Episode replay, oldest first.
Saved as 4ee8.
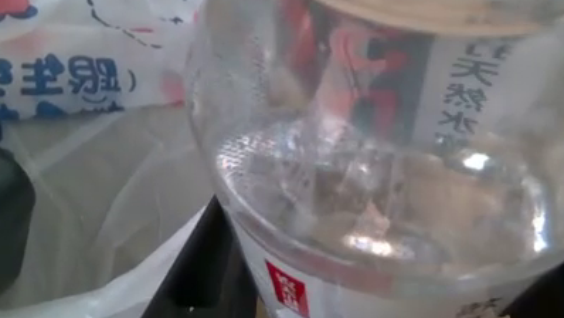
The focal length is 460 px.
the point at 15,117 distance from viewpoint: 0.282 meters
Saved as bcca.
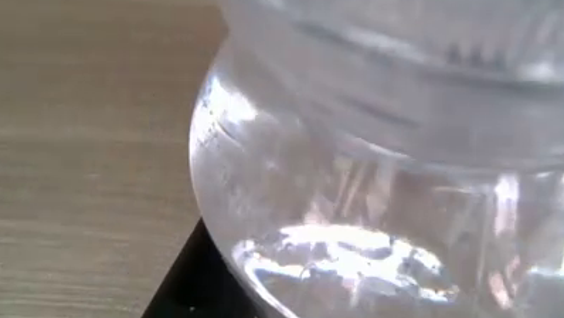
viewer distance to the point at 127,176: 0.275 meters
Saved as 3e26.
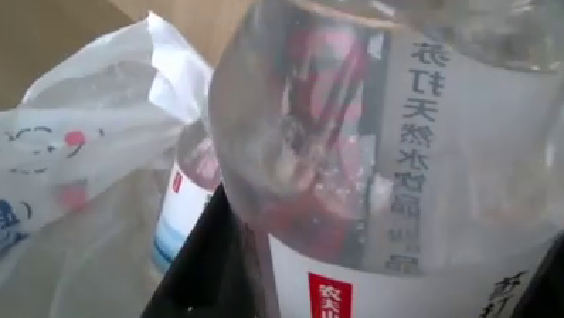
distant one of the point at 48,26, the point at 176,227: the point at 48,26
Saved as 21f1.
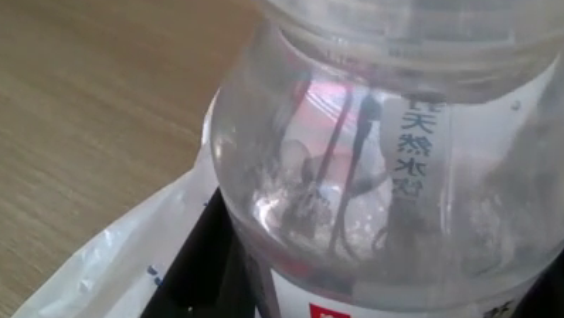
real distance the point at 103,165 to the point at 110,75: 0.078 meters
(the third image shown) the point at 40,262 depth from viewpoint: 0.351 meters
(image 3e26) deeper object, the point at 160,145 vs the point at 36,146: the point at 160,145
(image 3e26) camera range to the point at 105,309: 0.340 meters
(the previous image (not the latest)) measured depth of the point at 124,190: 0.412 meters
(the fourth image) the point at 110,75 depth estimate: 0.346 meters
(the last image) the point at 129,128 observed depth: 0.316 meters
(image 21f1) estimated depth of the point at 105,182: 0.293 meters
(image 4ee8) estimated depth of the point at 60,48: 0.282 meters
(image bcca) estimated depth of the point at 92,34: 0.328 meters
